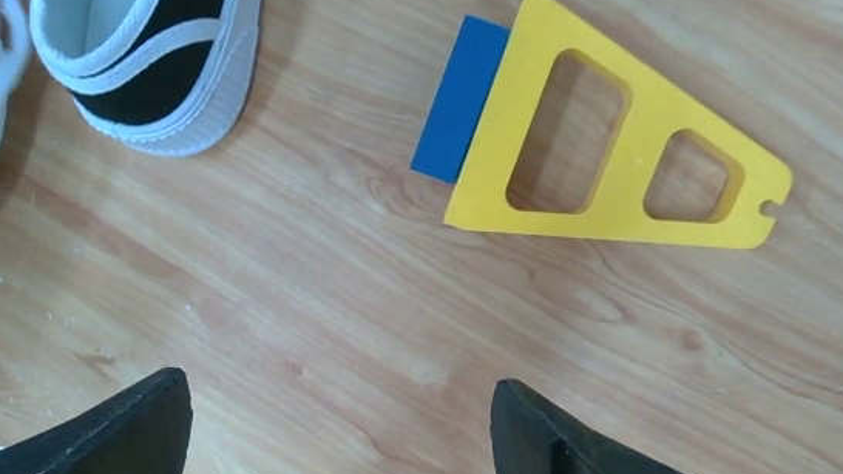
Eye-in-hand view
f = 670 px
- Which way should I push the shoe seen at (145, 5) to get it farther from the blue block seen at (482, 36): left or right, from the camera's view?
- left
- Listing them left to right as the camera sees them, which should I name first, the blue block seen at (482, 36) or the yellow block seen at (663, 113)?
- the blue block
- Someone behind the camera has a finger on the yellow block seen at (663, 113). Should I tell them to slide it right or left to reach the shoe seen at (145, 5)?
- left
